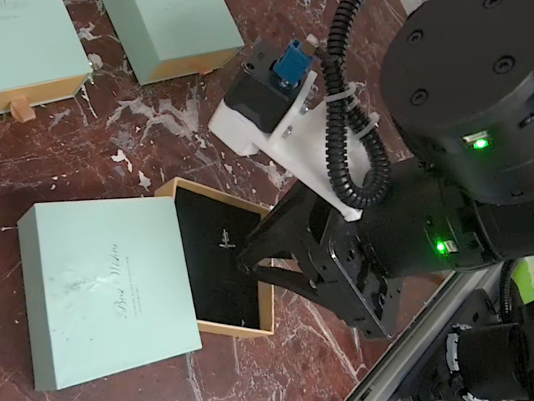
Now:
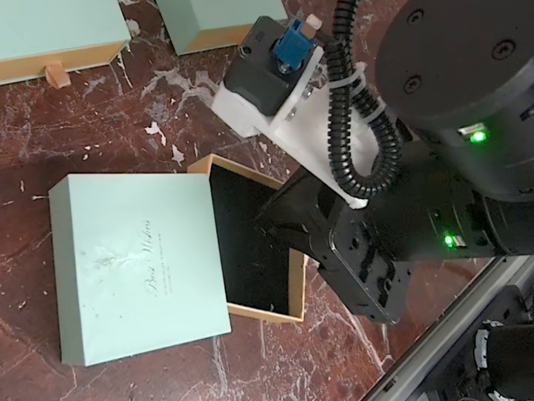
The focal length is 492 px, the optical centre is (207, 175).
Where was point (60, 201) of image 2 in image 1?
[28, 230]
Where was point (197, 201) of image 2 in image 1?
[164, 224]
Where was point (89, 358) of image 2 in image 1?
[61, 381]
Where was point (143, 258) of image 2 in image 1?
[111, 281]
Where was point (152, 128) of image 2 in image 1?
[118, 155]
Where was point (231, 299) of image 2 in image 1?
[201, 316]
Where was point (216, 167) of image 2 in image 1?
[181, 190]
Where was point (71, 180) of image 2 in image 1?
[38, 209]
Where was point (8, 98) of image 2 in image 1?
out of view
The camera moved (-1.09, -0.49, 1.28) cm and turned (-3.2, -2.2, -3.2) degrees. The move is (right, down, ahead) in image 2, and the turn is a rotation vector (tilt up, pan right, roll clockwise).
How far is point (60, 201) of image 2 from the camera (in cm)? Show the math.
Match in image 1: (28, 230)
Lens distortion: small
With the camera's turn undone = (28, 230) rotated by (3.2, 2.2, 3.2) degrees = (48, 192)
Parallax in x = 48 - 60 = -12 px
Pixels from centre = 48 - 207 = -159 px
Depth = (focal length · move right - pixels from centre · move ahead) / parallax = (492 · (-1.09) - (-159) · 1.28) / (-12) = (-536.28 - (-203.52)) / (-12) = -332.76 / (-12) = 27.7 cm
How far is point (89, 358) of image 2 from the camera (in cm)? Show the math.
Match in image 1: (61, 381)
Lens distortion: small, but non-square pixels can throw off triangulation
Estimated depth ≈ 24.3 cm
